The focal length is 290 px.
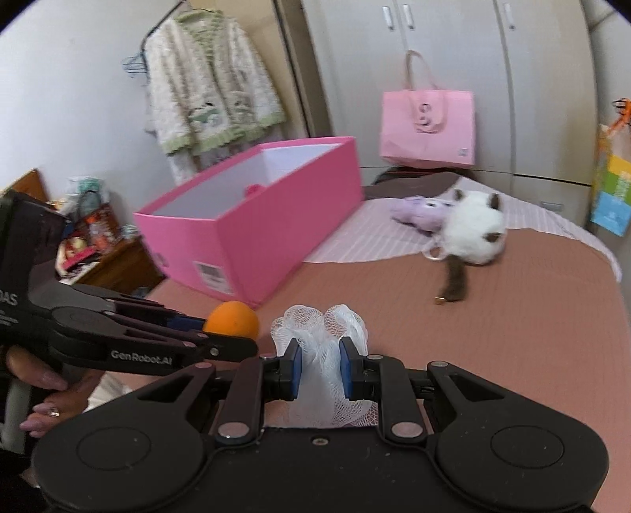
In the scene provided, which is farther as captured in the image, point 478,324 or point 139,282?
point 139,282

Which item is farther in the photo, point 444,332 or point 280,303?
point 280,303

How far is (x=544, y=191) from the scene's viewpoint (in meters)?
0.813

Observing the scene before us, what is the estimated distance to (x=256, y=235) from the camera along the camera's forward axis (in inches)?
11.34

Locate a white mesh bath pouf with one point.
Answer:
[323,355]

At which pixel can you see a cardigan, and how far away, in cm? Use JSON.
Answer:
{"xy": [209, 87], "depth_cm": 91.3}

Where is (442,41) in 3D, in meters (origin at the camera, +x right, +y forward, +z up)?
(0.407, 0.671, 0.788)

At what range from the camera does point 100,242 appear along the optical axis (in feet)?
3.316

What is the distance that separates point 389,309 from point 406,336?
1.51 inches

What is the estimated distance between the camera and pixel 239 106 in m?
1.050

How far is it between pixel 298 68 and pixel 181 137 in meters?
0.608

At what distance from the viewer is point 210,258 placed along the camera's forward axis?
27.1 centimetres

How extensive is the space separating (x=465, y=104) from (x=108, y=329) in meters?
0.996

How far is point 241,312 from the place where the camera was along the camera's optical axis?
8.57 inches

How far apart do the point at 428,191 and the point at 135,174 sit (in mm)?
1524

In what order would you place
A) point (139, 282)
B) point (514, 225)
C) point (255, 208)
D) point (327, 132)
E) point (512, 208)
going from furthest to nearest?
point (327, 132)
point (139, 282)
point (512, 208)
point (514, 225)
point (255, 208)

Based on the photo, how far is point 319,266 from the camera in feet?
1.131

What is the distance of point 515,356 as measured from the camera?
0.629ft

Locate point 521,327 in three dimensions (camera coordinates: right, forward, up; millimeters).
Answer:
(176, 211, -43)
